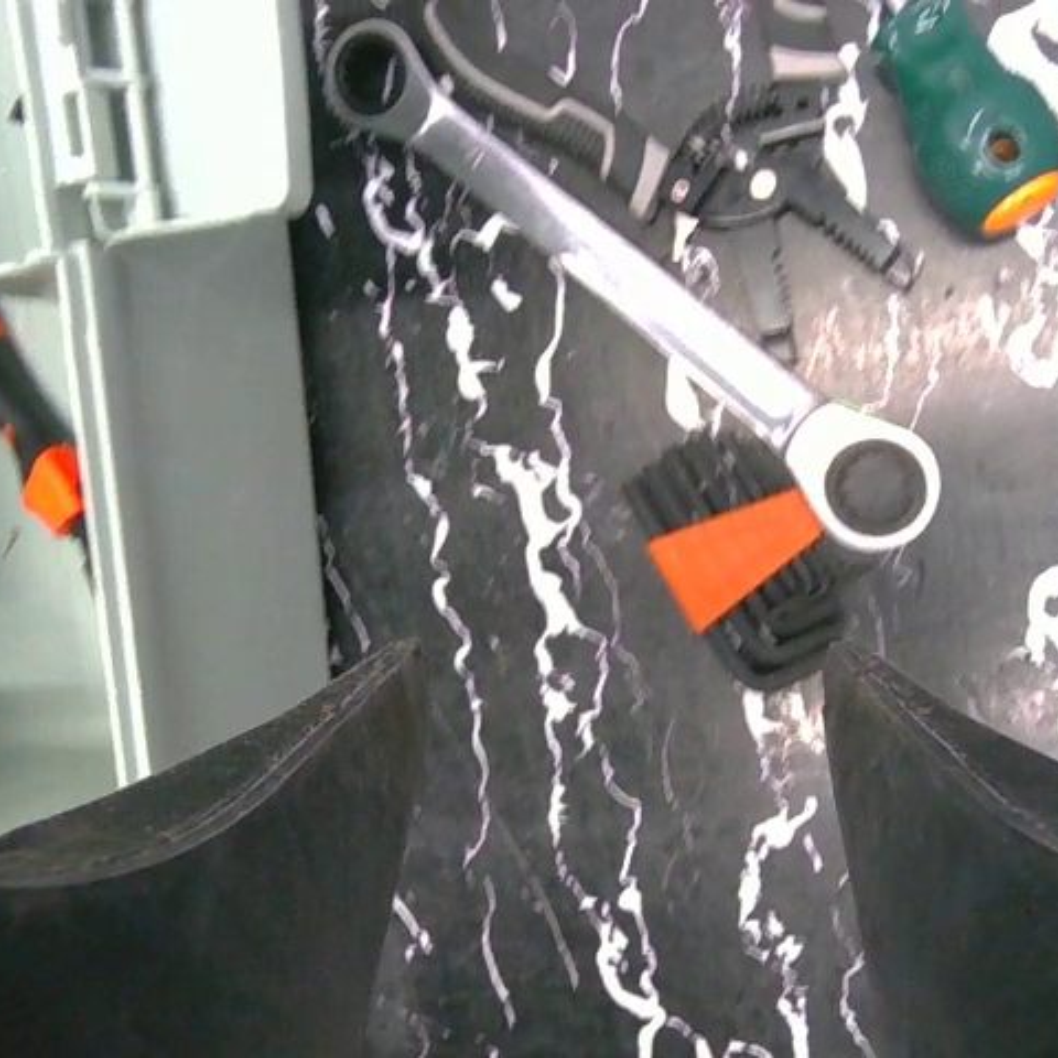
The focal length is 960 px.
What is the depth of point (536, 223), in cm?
28.9
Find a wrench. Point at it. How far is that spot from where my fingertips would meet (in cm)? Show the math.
Where the fingertips would meet: at (622, 661), depth ≈ 14.9 cm
Wrench: at (862, 463), depth ≈ 27.9 cm
Forward = object depth - fingertip depth = 27.9 - 14.9 = 13.0 cm
Right of the fingertips ≈ 6.9 cm
Down from the fingertips ≈ -4.1 cm
Distance = sqrt(forward^2 + right^2 + down^2) = sqrt(13.0^2 + 6.9^2 + (-4.1)^2) = 15.3 cm
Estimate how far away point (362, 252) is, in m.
0.313
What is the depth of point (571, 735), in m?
0.315
